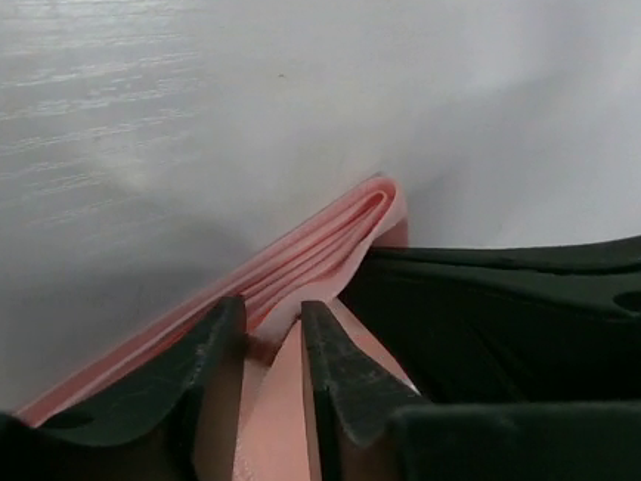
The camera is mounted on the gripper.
- what is distance of the spot at pixel 112,140 to the camera
(Unit: centimeters)
- 11.7 cm
- The spot at pixel 526,236 is how far from the camera? (Unit: centimeters)
- 26.7 cm
- The spot at pixel 505,235 farther than the spot at pixel 303,239 by? (Unit: centimeters)
- 8.8 cm
- Let me know the depth of the spot at pixel 502,84. (Unit: centimeters)
- 20.9 cm
- Estimate how far from the lens the spot at pixel 45,272 is. (Unit: centimeters)
- 11.7 cm
- How far off is the spot at pixel 67,199 from whoever took this picture? (Unit: centimeters)
- 11.5 cm
- How far from the spot at pixel 505,235 is the spot at pixel 112,140? (Unit: centimeters)
- 18.3 cm
